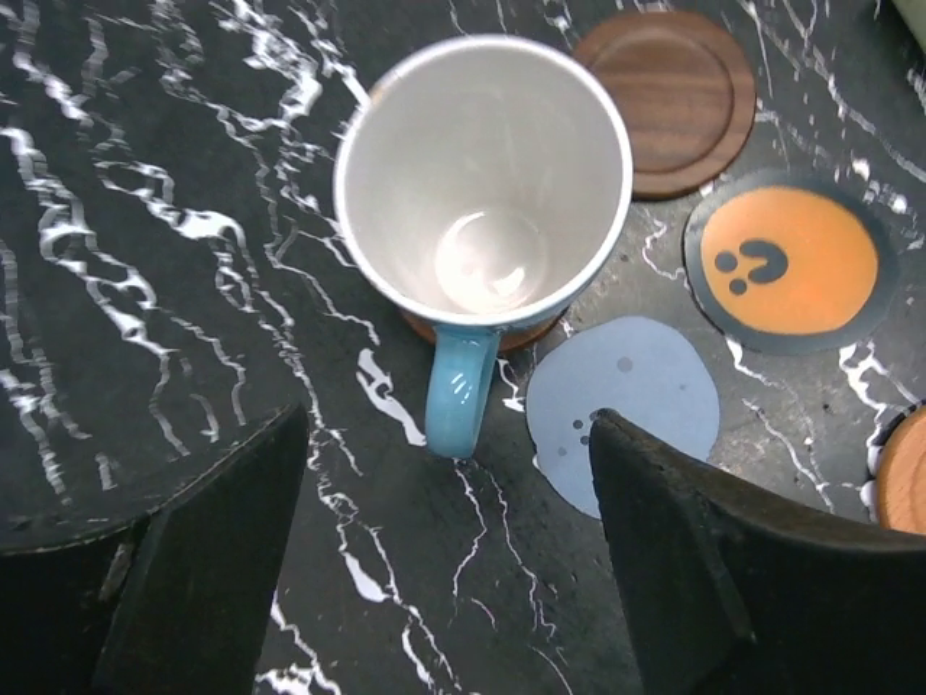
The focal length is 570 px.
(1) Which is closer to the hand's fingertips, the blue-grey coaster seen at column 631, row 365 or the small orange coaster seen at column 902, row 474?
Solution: blue-grey coaster
